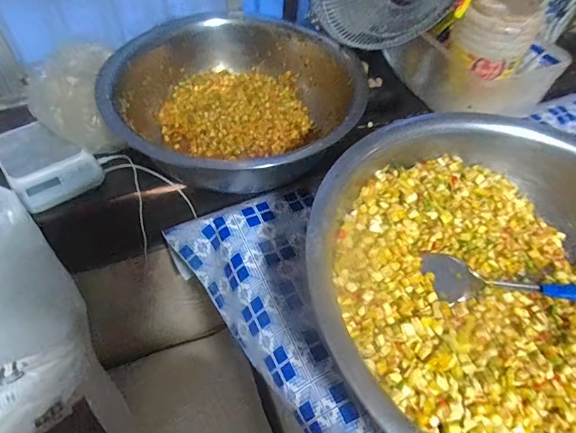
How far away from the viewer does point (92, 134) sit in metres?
0.70

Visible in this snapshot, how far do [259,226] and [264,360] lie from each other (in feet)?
0.72

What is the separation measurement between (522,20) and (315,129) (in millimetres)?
415

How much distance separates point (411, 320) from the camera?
565mm

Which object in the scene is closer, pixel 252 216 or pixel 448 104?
pixel 252 216

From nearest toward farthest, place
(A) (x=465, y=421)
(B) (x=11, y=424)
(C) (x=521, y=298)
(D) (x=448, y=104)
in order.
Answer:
1. (A) (x=465, y=421)
2. (C) (x=521, y=298)
3. (B) (x=11, y=424)
4. (D) (x=448, y=104)

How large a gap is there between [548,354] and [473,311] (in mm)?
120

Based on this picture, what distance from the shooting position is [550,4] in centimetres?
85.8

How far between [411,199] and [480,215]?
0.13 meters

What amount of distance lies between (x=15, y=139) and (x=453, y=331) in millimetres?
809

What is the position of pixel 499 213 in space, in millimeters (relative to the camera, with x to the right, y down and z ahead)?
(363, -5, 696)

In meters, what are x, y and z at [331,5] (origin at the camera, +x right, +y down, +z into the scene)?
(0.074, -0.361, 0.688)

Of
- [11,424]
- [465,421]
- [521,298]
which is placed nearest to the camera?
[465,421]

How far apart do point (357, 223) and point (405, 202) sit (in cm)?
10.7

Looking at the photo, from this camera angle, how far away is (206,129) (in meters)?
0.80

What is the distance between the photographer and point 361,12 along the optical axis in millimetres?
708

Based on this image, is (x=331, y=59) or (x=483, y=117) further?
(x=331, y=59)

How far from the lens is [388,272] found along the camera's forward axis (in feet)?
2.04

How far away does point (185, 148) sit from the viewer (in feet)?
2.59

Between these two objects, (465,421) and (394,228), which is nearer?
(465,421)

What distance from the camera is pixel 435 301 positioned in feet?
2.01

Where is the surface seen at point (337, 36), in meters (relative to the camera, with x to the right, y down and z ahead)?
(0.091, -0.332, 0.744)

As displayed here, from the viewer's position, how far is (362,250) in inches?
24.37
